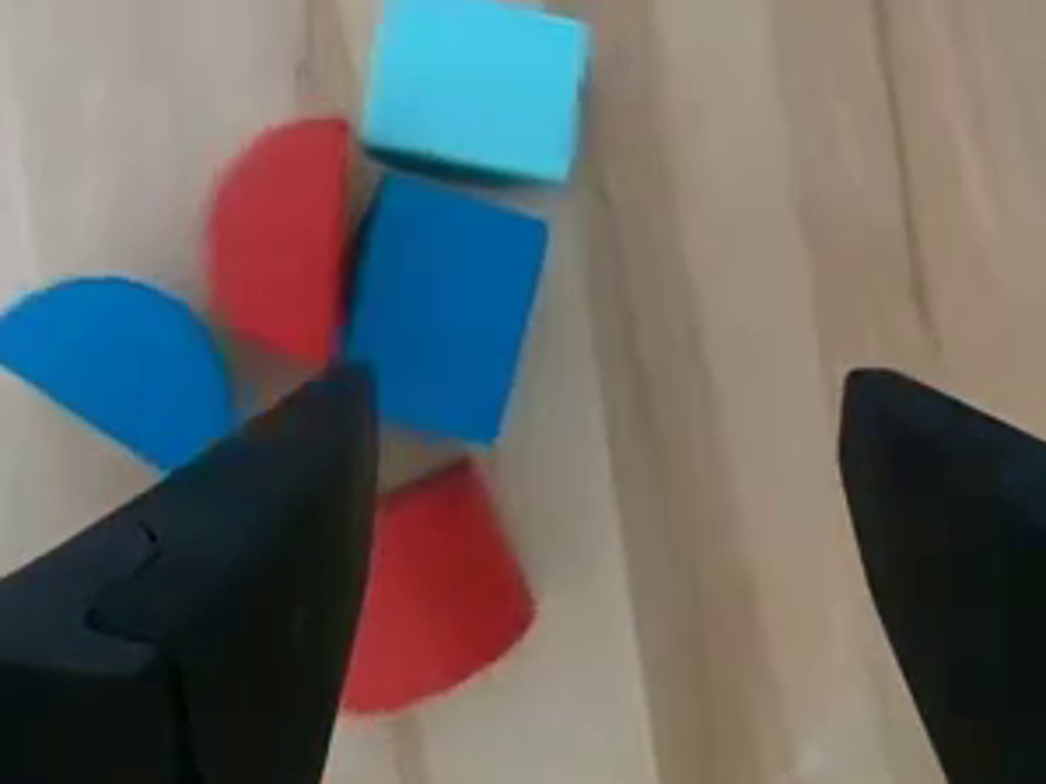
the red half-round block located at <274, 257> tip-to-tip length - 3.3 cm.
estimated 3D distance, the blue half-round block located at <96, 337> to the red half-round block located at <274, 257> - 2.8 cm.
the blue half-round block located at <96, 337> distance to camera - 16.2 cm.
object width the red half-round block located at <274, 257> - 2.0 cm.
